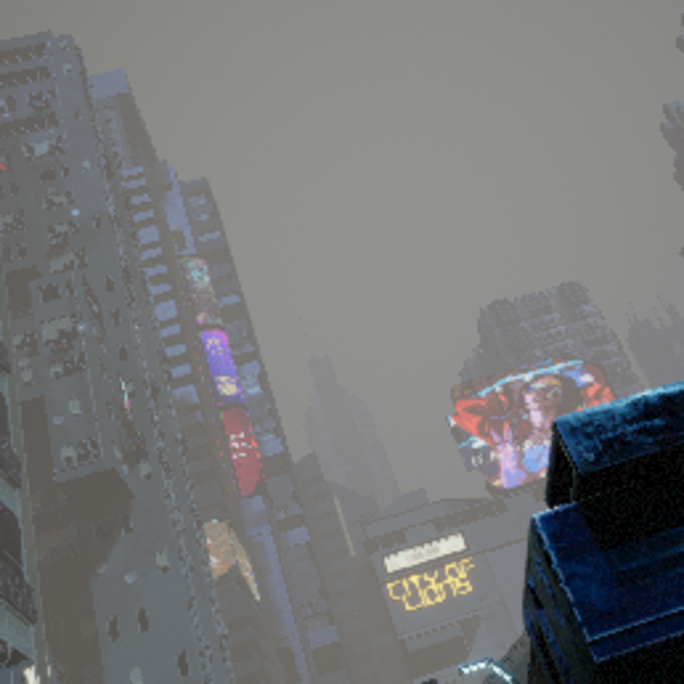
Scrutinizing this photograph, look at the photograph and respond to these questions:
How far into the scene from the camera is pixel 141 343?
5856 centimetres

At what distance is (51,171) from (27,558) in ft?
133

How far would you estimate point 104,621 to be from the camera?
1689 inches

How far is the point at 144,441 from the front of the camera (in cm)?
5019

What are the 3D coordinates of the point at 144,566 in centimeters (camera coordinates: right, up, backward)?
(-1017, -1206, -4474)

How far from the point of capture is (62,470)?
45447mm

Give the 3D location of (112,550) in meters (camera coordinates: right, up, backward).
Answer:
(-11.94, -11.41, -45.69)

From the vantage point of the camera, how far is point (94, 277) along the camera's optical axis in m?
59.6

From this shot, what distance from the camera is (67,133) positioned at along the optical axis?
69.9 metres

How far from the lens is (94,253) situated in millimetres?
61116

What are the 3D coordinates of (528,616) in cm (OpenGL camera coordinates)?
(138, -205, -592)

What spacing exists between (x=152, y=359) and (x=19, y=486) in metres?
28.3

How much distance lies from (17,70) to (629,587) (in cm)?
7835

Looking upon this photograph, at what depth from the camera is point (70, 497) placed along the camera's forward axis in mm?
46344

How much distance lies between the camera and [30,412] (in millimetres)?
50061
